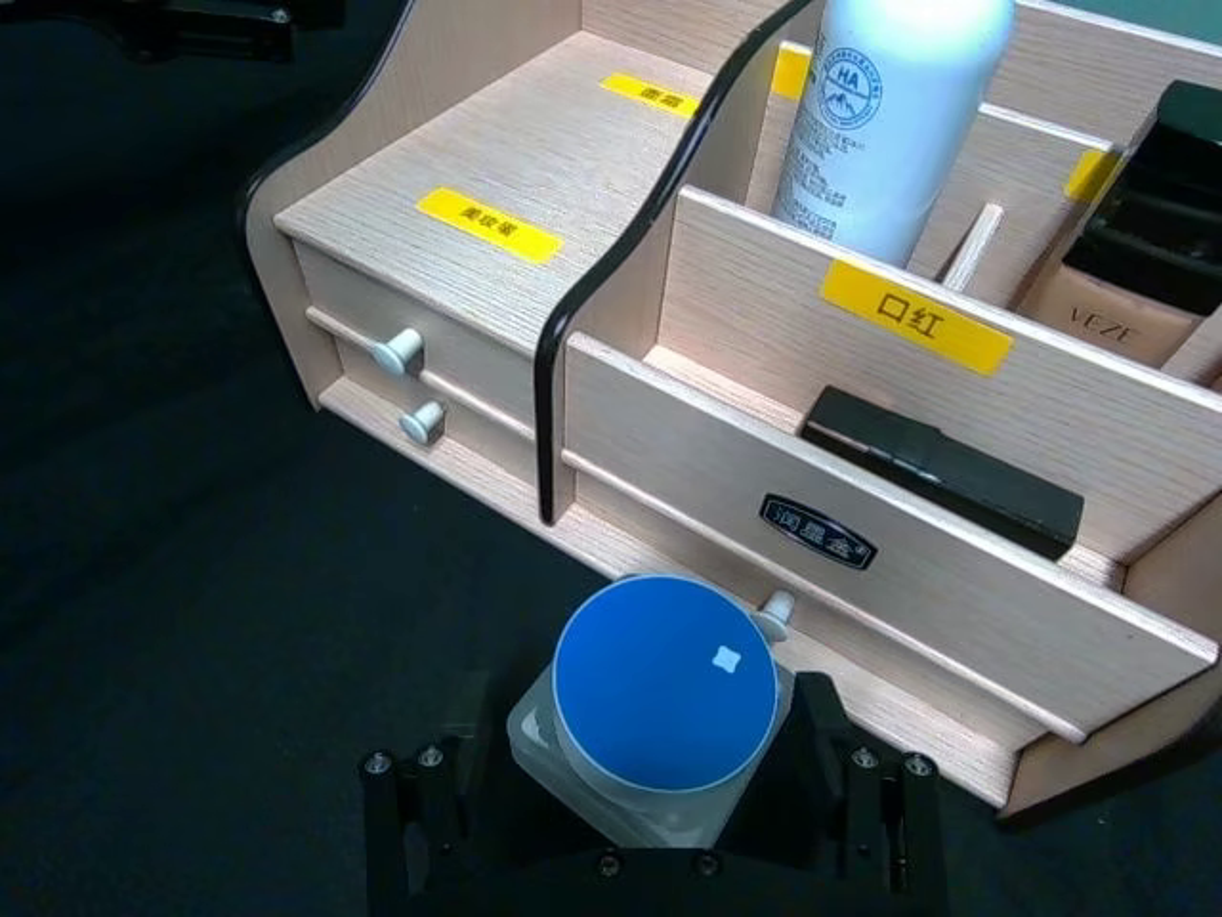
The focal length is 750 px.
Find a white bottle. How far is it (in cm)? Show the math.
Position in the image: (888, 115)
Endpoints: (807, 84), (964, 136)
Apparent size = sqrt((964 - 807)**2 + (136 - 84)**2) = 165 px
True size ~ 4.1 cm
Distance = focal length * true size / apparent size = 750 * 4.1 / 165 = 18.6 cm
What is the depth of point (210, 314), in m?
0.320
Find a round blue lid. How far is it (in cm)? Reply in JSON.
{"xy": [663, 694], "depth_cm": 17.5}
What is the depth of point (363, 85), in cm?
24.2
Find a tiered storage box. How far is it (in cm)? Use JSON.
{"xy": [480, 182], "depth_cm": 24.9}
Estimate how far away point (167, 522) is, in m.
0.257
